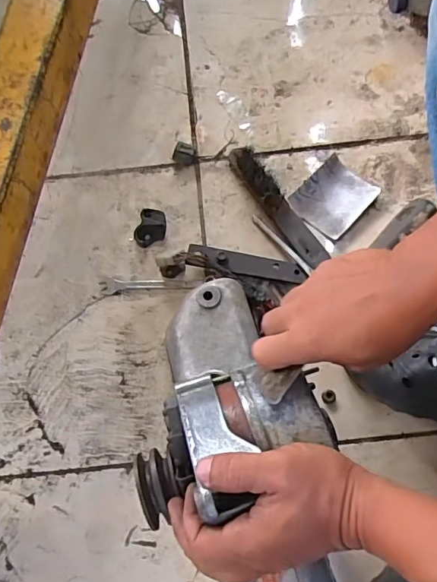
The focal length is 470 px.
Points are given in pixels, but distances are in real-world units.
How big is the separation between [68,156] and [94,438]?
400 mm

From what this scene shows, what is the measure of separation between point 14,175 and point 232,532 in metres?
0.410

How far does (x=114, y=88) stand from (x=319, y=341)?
58.5 cm

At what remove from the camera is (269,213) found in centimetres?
64.2

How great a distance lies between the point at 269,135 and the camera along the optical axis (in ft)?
2.288

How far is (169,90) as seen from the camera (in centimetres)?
72.8

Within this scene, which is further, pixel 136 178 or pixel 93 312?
pixel 136 178

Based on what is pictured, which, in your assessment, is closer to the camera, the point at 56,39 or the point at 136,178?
the point at 56,39

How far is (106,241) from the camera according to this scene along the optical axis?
0.657 m

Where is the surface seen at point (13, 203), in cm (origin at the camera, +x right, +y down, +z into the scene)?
(-21.9, -9.4, 50.9)

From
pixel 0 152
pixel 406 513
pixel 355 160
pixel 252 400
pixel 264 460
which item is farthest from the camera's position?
pixel 355 160

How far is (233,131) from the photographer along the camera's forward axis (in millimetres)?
700

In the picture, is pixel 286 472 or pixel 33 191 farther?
pixel 33 191

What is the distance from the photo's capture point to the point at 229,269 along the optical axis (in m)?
0.617

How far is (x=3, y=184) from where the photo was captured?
0.493 m

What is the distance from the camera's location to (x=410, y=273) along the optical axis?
299 mm

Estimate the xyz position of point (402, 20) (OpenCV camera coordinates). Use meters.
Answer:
(0.290, -0.428, 0.745)

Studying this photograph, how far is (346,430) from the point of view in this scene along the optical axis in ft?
1.855

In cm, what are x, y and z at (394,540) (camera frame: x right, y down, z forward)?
(9.7, 13.7, 26.0)

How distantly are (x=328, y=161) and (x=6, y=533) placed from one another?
615mm

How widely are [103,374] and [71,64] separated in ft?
1.273

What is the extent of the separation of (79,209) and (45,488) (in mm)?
365

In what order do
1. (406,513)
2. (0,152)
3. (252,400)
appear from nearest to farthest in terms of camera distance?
(406,513) → (252,400) → (0,152)
